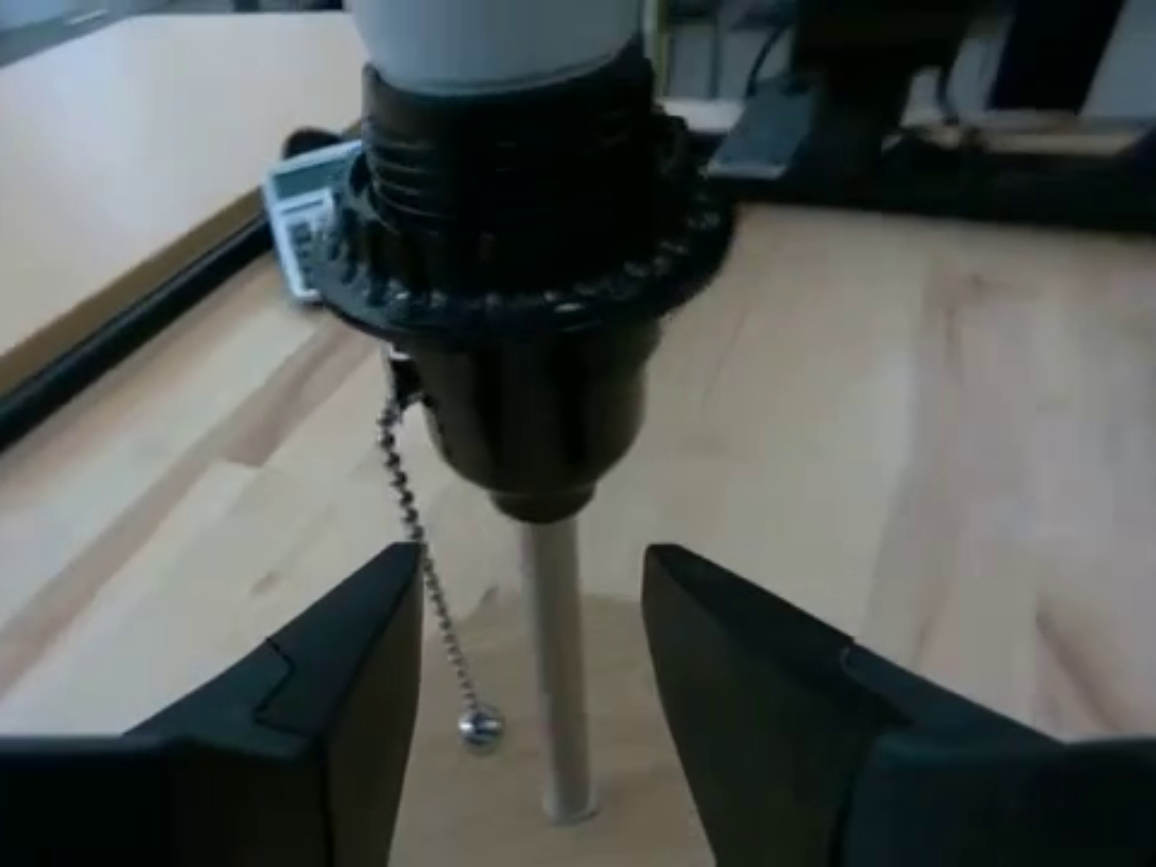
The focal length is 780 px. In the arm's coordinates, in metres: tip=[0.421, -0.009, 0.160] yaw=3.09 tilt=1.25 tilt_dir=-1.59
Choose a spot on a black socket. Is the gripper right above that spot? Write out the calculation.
Black socket: at (518, 217)
Spot straight below the gripper: (536, 575)
Gap right in the picture ≈ 0.001 m
Gap up in the picture ≈ 0.010 m
Picture right, in the arm's axes = (cos(yaw), sin(yaw)) = (cos(3.09), sin(3.09)) = (-0.999, 0.052)
Picture up, in the arm's axes = (-sin(yaw), cos(yaw)) = (-0.052, -0.999)
Move = gap right * picture right + gap up * picture up = 0.001 * (-0.999, 0.052) + 0.010 * (-0.052, -0.999) = (-0.002, -0.010) m
Goal = tip + move = (0.421, -0.009) + (-0.002, -0.010) = (0.419, -0.019) m
Length of the move = sqrt((-0.002)^2 + (-0.010)^2) = 0.010 m
Lined up (within 0.02 m)? 0.010 < 0.02, so yes
